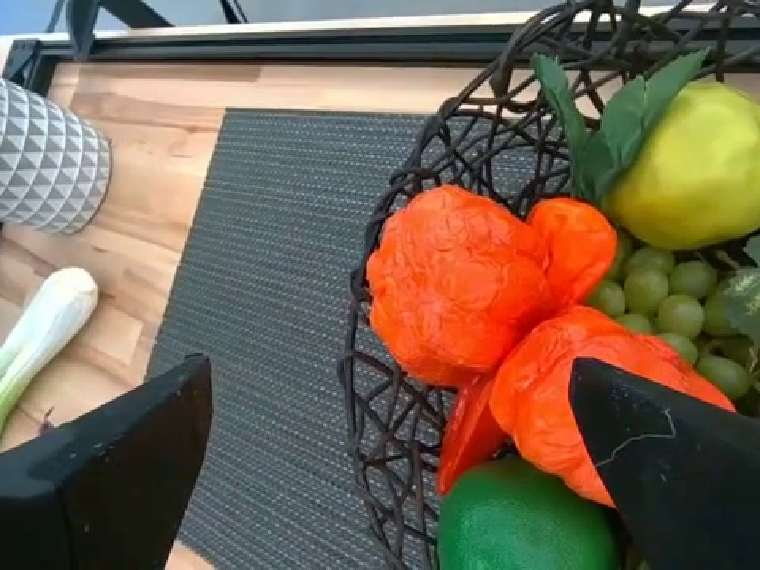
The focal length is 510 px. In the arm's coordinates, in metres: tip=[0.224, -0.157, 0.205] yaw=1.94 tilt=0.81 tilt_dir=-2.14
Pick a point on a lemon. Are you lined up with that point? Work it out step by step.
Lemon: at (700, 190)
Going straight down, the gripper lands at: (511, 398)
Offset right in the image ~ 0.069 m
Offset up in the image ~ 0.078 m
Image right, in the arm's axes = (cos(yaw), sin(yaw)) = (cos(1.94), sin(1.94)) = (-0.361, 0.933)
Image up, in the arm's axes = (-sin(yaw), cos(yaw)) = (-0.933, -0.361)
Move = offset right * image right + offset up * image up = 0.069 * (-0.361, 0.933) + 0.078 * (-0.933, -0.361) = (-0.098, 0.036) m
Goal = tip + move = (0.224, -0.157) + (-0.098, 0.036) = (0.126, -0.121) m
Distance to move = sqrt((-0.098)**2 + 0.036**2) = 0.104 m
Lined up (within 0.02 m)? 0.104 >= 0.02, so no
